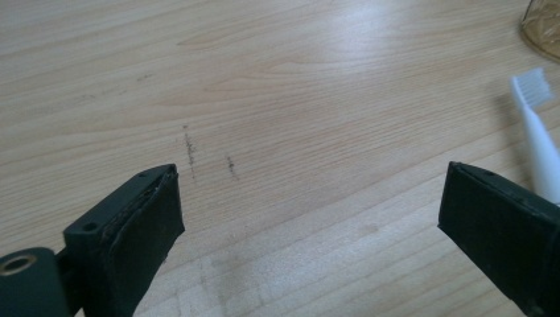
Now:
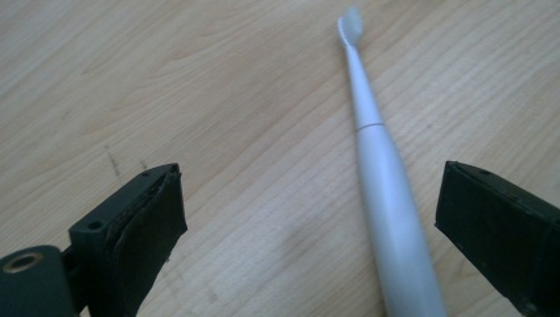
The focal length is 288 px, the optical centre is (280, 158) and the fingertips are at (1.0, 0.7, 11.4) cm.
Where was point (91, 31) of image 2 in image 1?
[201, 9]
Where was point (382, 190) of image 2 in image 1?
out of view
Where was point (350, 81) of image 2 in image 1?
[526, 143]
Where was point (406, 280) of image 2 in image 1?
out of view
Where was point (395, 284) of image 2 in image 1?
out of view
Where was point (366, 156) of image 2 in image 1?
out of view
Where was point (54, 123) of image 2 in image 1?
[126, 82]
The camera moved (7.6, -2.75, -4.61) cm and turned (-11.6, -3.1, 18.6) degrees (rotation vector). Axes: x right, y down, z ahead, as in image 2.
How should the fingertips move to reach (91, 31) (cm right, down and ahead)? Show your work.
Same point in image 1: (201, 9)
Lens distortion: small
With the camera's turn undone = (201, 9) rotated by (11.6, 3.1, -18.6) degrees = (151, -33)
Shift in y = -33 - 31 = -64 px
Pixels from centre = -33 - 158 = -191 px
Depth = (focal length × move down - pixels from centre × move ahead) / shift = (288 × (-2.75) - (-191) × (-4.61)) / (-64) = (-792 - 880.51) / (-64) = -1672.51 / (-64) = 26.1 cm
Right of the camera ≈ -17.3 cm
Down from the camera ≈ -11.7 cm
Offset = (right, down, depth) - fingertips = (-17.3, -11.7, 26.1) - (1.0, 0.7, 11.4) = (-18.3, -12.4, 14.7) cm
Between the fingers? no
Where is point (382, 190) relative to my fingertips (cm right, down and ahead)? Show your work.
Same point in image 1: out of view, so can't triangulate
Estimated depth ≈ 14.5 cm
Right of the camera = (x - centre x) × depth / focal length = (382 - 280) × 14.5 / 288 = 5.1 cm
Down from the camera = (y - centre y) × depth / focal length = (190 - 158) × 14.5 / 288 = 1.6 cm
Offset = (right, down, depth) - fingertips = (5.1, 1.6, 14.5) - (1.0, 0.7, 11.4) = (4.1, 0.9, 3.1) cm
Between the fingers? no
